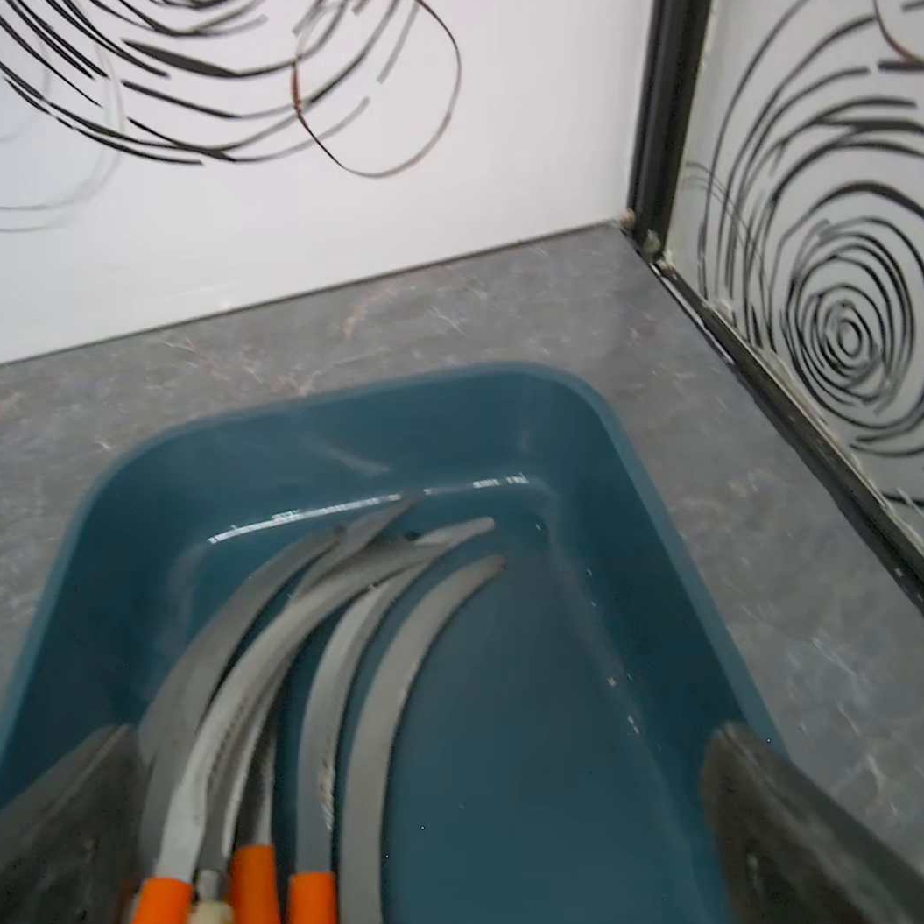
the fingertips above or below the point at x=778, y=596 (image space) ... Below.
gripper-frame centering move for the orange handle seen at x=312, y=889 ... Left: 0.040 metres / down: 0.138 metres.
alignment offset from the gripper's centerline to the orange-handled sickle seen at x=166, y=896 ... Left: 0.081 metres / down: 0.117 metres.
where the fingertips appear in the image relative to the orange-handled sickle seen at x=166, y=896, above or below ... Above.
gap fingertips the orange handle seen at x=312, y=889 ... 0.153 metres.
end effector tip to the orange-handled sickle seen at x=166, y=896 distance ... 0.147 metres.
